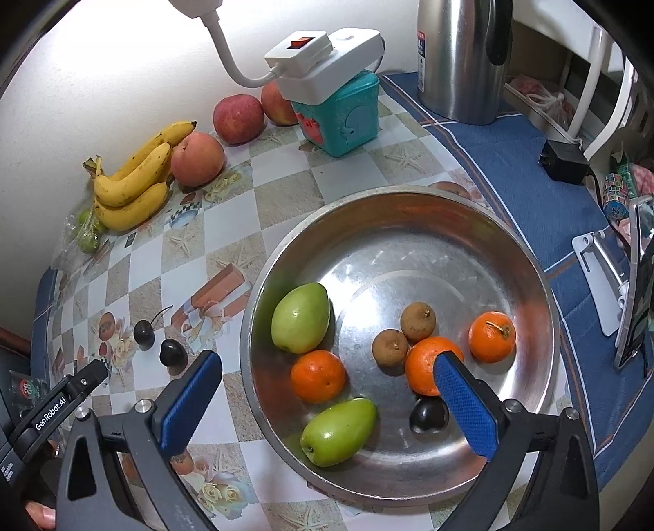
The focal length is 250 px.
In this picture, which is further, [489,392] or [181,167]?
[181,167]

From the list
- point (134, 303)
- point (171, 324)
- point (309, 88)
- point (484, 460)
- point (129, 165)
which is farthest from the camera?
point (129, 165)

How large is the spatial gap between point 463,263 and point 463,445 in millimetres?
147

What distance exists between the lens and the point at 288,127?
30.1cm

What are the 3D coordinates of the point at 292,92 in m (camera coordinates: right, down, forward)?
(-0.029, -0.163, 0.172)

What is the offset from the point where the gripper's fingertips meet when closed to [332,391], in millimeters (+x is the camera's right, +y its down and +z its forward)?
(4, 37, 25)

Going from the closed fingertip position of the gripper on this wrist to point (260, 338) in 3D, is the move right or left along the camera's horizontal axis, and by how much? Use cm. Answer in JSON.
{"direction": "left", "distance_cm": 4.8}

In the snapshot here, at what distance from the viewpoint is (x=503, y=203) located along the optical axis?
201 millimetres

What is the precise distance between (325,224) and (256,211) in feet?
0.30

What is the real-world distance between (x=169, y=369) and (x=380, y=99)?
43.6 cm

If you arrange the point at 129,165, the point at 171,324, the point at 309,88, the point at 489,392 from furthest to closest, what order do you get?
the point at 129,165 > the point at 171,324 > the point at 309,88 > the point at 489,392

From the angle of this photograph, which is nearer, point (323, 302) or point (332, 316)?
point (323, 302)

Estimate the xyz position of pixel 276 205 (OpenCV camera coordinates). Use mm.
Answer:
(-51, -77, 244)

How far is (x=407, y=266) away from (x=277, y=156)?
204mm

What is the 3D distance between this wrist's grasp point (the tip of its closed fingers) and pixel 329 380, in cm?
3.6

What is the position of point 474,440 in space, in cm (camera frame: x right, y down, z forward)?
(5.2, 5.5, 6.3)

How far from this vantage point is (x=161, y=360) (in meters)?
0.19

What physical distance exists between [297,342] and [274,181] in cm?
18.3

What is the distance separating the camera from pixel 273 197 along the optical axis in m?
0.25

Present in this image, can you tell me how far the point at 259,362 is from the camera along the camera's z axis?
0.550 ft

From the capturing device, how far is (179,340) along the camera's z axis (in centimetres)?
21.5

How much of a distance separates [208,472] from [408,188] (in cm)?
30.8

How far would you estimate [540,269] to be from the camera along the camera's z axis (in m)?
0.14

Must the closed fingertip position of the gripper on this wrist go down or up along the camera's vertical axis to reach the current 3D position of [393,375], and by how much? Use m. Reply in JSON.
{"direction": "down", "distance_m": 0.034}

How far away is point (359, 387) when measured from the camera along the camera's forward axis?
0.17 meters

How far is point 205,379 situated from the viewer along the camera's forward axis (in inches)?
3.53

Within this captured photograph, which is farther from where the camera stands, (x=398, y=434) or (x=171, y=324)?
(x=171, y=324)
